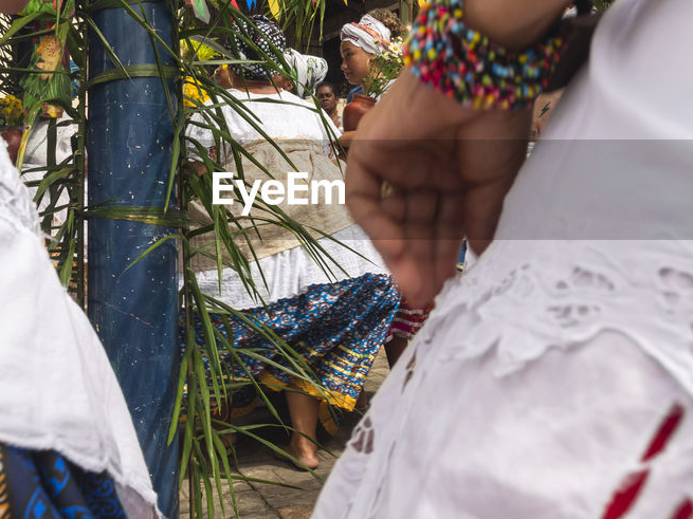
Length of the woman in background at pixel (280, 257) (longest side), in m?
1.50 meters.
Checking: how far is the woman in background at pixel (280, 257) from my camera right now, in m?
2.90 meters.
